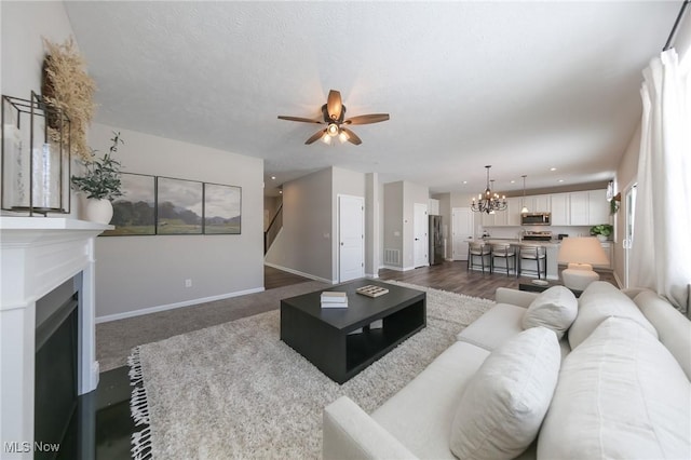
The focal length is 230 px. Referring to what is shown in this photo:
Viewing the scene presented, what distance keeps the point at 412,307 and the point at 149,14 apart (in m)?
3.34

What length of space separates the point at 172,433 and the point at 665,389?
223cm

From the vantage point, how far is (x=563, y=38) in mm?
1714

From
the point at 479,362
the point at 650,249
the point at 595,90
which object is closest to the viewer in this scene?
the point at 479,362

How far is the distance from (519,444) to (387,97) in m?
2.71

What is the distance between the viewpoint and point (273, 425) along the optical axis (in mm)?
1457

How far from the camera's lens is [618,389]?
68 centimetres

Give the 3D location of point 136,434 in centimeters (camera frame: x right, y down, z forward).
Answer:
(-127, 124, 142)

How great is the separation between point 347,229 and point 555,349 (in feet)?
14.8

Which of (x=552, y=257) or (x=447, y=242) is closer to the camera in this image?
(x=552, y=257)

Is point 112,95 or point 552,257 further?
point 552,257

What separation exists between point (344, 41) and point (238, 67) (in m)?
0.96

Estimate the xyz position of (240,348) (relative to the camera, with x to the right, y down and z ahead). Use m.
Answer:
(-1.06, 1.19, 2.35)

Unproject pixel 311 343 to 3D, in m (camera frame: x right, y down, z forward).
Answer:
(-0.30, 1.01, 2.08)

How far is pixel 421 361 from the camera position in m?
2.11

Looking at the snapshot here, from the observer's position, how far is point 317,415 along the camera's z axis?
154 cm

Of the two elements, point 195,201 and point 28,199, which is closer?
point 28,199

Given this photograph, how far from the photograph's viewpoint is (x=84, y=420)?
5.03 feet

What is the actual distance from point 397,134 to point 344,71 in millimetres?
1550

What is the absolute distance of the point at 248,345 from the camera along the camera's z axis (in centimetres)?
241

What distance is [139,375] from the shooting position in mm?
1953

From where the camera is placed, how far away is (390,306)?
2271mm

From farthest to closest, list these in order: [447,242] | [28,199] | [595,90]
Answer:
[447,242], [595,90], [28,199]
